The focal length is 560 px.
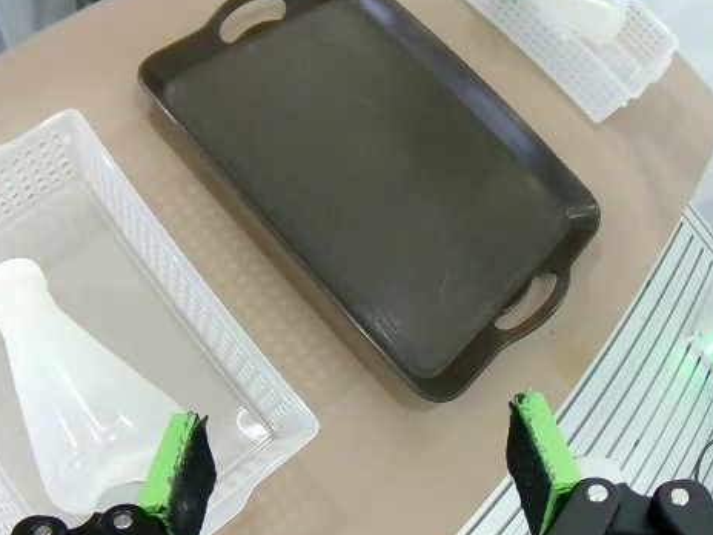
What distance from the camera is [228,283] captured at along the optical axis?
1.396 ft

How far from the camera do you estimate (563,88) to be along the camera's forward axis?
2.037ft

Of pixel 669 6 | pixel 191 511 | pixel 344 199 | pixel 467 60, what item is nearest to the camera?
pixel 191 511

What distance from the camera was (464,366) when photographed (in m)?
0.440

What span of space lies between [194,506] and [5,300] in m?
0.288

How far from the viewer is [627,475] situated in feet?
2.038

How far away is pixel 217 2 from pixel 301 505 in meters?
0.485

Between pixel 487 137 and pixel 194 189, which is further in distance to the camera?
pixel 487 137

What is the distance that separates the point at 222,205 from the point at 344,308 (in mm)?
134

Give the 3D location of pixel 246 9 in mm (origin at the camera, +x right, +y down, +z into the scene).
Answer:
(-110, -262, 518)

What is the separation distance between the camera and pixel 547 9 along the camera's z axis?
614 mm

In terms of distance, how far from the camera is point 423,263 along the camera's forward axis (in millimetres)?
476

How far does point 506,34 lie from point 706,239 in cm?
51.8

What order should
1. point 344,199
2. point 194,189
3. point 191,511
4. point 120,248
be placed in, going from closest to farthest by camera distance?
point 191,511, point 120,248, point 194,189, point 344,199

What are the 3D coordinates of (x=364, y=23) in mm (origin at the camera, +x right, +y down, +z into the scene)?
(11, -262, 561)

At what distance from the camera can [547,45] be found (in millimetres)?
595

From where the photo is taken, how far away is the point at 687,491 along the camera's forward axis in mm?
89

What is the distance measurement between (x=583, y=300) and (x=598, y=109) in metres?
0.245

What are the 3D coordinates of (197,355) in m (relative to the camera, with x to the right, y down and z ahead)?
(-0.118, 0.066, 0.399)

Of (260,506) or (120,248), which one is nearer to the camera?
(260,506)

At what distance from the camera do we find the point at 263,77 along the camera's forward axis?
501mm

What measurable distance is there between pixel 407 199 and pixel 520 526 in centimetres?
38.8

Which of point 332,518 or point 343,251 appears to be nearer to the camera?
point 332,518
